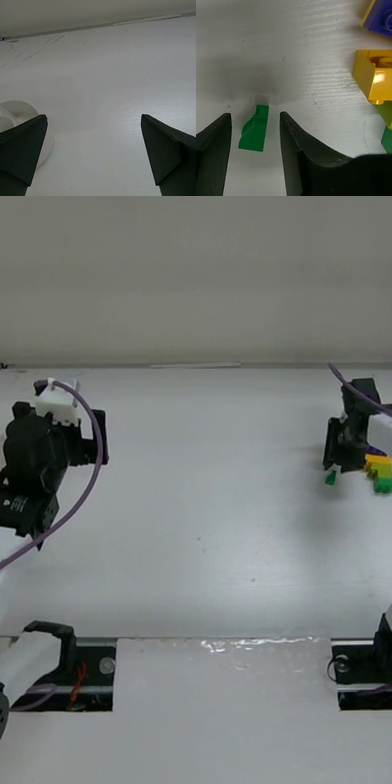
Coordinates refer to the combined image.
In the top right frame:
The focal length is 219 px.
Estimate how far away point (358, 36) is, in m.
0.134
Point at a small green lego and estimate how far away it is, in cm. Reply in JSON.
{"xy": [254, 132], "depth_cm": 15.4}
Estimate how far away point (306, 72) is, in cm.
14.8
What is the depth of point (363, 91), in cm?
12.5
